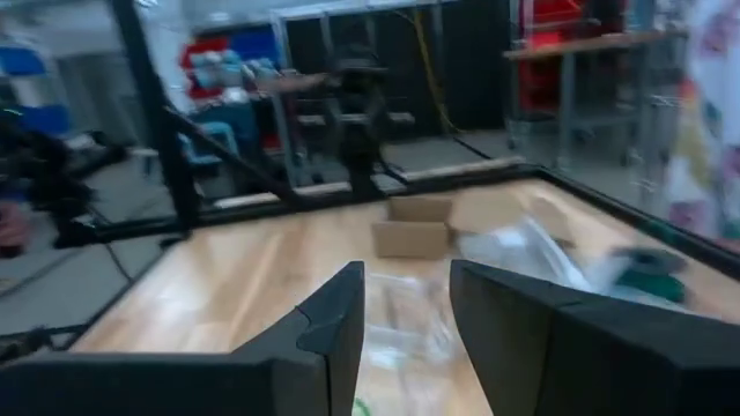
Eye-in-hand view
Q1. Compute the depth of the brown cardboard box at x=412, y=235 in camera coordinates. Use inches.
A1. 19.7

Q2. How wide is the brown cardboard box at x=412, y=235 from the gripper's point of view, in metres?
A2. 0.102

